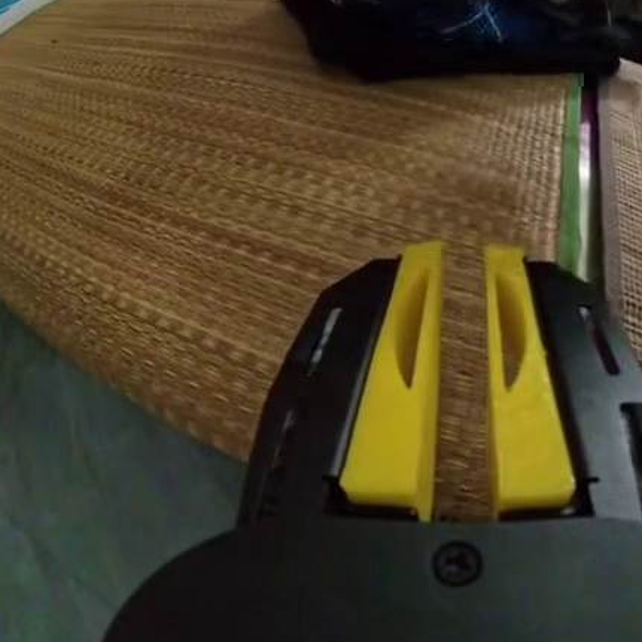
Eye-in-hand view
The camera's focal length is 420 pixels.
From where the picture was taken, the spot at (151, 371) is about 9.2 inches away.
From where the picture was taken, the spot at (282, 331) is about 8.8 inches away.
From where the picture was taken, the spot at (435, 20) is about 11.2 inches away.
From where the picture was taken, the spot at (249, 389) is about 8.5 inches away.
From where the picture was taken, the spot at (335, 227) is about 9.9 inches away.
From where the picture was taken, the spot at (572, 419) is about 2.6 inches away.
